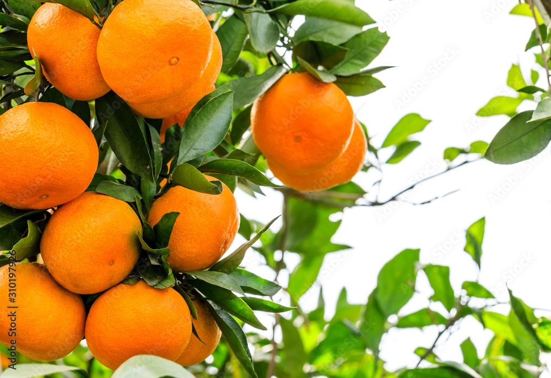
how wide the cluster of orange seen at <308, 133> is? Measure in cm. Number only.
8.8
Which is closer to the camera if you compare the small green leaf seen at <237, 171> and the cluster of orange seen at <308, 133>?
small green leaf
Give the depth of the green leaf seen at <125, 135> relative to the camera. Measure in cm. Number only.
49.1
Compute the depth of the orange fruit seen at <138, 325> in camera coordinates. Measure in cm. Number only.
45.3
